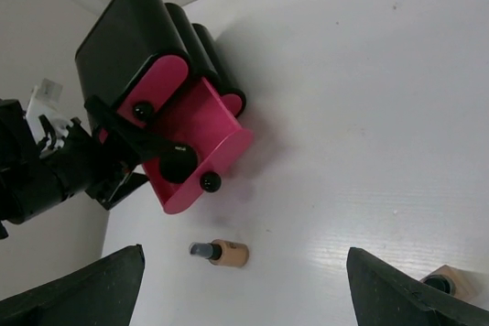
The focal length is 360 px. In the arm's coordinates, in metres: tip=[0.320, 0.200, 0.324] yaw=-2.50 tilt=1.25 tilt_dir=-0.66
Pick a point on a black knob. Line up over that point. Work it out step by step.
Black knob: at (211, 180)
Going straight down, the gripper lands at: (430, 292)
Offset right in the image ≈ -0.242 m
Offset up in the image ≈ 0.152 m
Image right, in the arm's axes = (cos(yaw), sin(yaw)) = (cos(-2.50), sin(-2.50)) = (-0.801, -0.598)
Image up, in the arm's axes = (-sin(yaw), cos(yaw)) = (0.598, -0.801)
Move = offset right × image right + offset up × image up = -0.242 × (-0.801, -0.598) + 0.152 × (0.598, -0.801) = (0.285, 0.023) m
Target = tip + move = (0.320, 0.200) + (0.285, 0.023) = (0.605, 0.223) m
Length of the move = √(0.285² + 0.023²) = 0.286 m
Lined up to begin with (within 0.02 m)? 0.286 ≥ 0.02, so no
